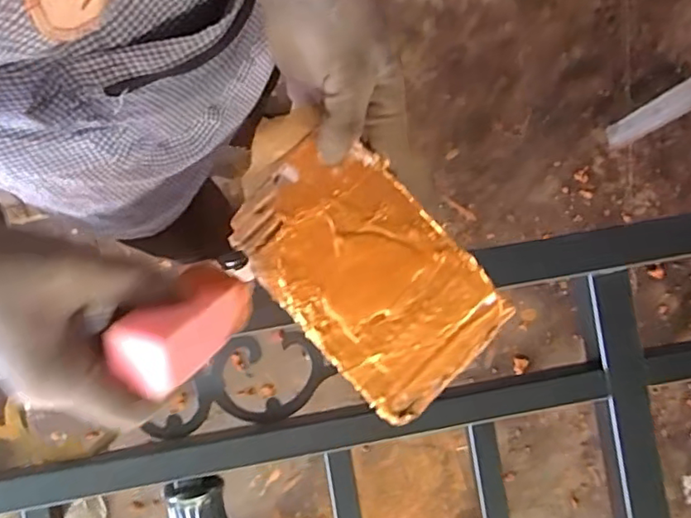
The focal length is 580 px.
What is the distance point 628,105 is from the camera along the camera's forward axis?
1348 mm

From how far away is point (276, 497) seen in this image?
1317mm

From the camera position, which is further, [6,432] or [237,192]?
[237,192]

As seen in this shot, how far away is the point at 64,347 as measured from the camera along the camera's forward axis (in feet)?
0.89

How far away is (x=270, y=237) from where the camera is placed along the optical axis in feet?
1.22

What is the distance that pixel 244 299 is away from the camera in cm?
33.0

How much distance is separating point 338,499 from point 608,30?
4.294 feet

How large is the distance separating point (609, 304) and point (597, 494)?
1.03 meters

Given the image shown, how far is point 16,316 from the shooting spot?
0.855 ft

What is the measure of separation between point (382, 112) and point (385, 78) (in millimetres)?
20

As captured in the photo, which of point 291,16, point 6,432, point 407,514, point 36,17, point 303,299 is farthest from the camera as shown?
point 407,514

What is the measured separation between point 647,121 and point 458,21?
0.48 m

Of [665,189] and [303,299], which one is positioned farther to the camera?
[665,189]

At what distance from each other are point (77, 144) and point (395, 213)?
0.25 m

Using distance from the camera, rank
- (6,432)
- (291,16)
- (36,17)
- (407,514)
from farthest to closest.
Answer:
(407,514), (6,432), (291,16), (36,17)

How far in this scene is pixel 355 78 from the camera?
33.0 cm

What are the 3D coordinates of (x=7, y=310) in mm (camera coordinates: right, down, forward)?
(-148, 23, 260)

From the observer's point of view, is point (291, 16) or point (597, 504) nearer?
point (291, 16)

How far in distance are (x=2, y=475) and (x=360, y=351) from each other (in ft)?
1.27

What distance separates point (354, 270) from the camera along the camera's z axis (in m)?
0.37

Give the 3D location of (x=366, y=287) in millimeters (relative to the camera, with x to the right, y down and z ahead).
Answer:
(13, 18, 369)

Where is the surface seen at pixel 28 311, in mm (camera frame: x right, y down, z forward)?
(-140, 23, 261)

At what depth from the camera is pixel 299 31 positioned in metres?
0.32
